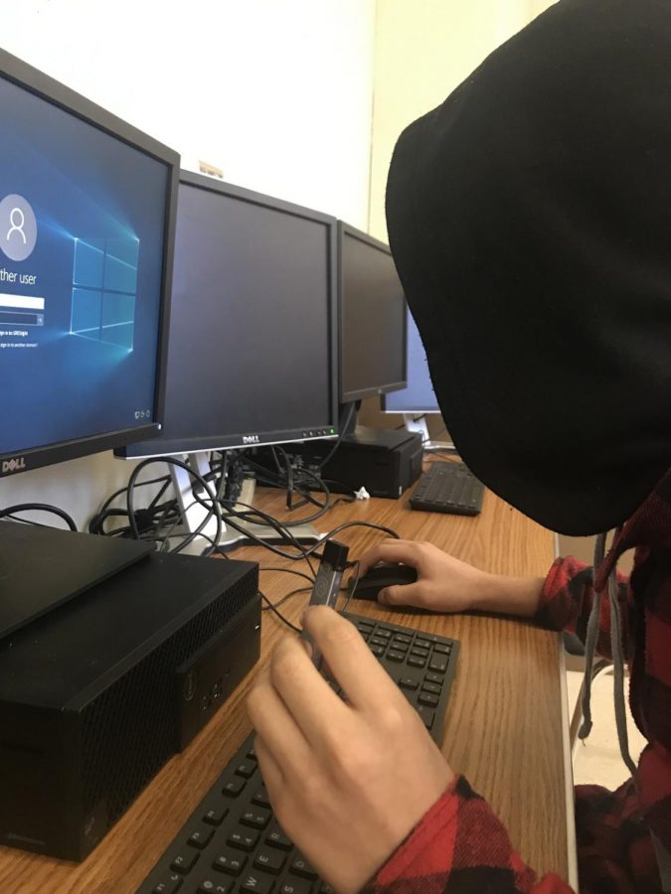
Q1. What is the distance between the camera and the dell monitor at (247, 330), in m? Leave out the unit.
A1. 1.070

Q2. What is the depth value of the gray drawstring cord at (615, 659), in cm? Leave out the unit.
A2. 83.6

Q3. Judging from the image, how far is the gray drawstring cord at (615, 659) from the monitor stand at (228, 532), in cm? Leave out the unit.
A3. 47.3

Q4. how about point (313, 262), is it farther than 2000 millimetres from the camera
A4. No

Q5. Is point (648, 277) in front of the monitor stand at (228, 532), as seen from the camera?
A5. Yes

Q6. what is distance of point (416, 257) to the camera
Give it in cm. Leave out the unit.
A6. 67.6

